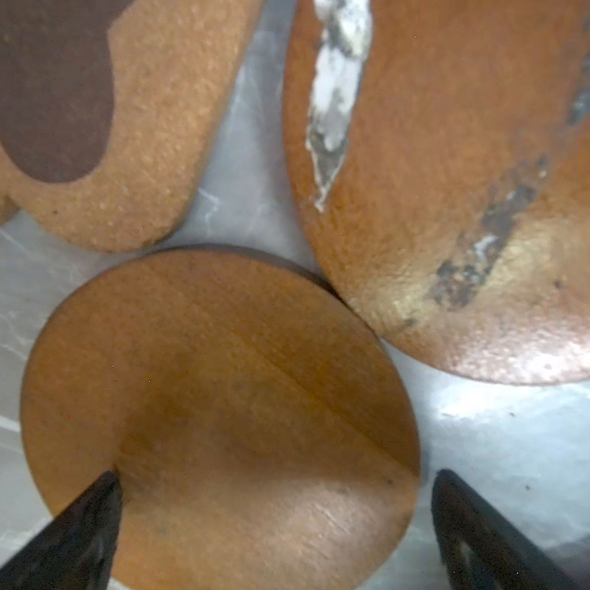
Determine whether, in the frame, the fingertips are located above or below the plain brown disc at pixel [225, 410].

below

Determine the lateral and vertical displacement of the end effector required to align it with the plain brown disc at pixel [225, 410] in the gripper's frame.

left: 1.3 centimetres, up: 2.2 centimetres

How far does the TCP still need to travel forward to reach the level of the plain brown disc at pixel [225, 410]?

~0.7 centimetres

